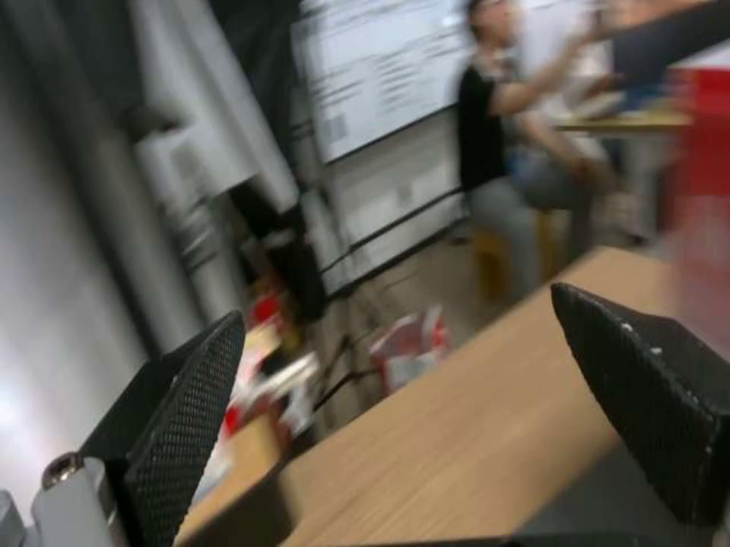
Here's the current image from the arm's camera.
Distance of the point at (178, 417) from the lens? Answer in a sentence.
I'd say 7.9 cm.

I'd like the distance from the camera to the point at (686, 386). Tell me briefly.
Looks like 7.3 cm.

Looking at this photo, would you say the point at (639, 387) is nearer to the camera than the point at (518, 220)?
yes

How much farther off is the point at (510, 197) than the point at (649, 424)? Tell me briefly.
Just about 154.8 cm.

At what distance from the camera does the point at (493, 197) appear? Tell me briefly.
165.4 cm or so.

